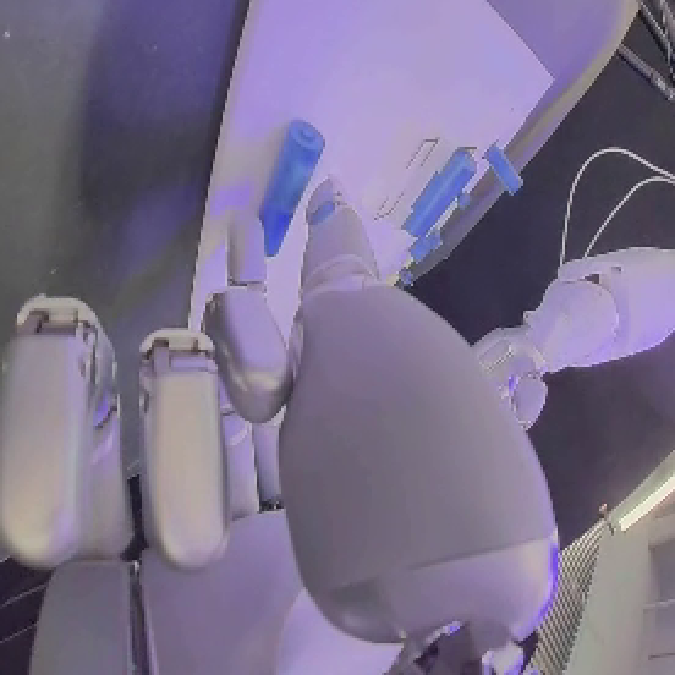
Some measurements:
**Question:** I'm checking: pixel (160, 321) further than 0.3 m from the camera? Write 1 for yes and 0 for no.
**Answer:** 0

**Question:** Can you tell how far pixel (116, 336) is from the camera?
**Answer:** 12.7 cm.

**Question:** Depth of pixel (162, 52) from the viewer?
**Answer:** 5.8 cm.

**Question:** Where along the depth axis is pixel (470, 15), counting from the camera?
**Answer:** 11.9 cm.

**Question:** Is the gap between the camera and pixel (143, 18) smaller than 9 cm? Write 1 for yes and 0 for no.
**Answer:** 1

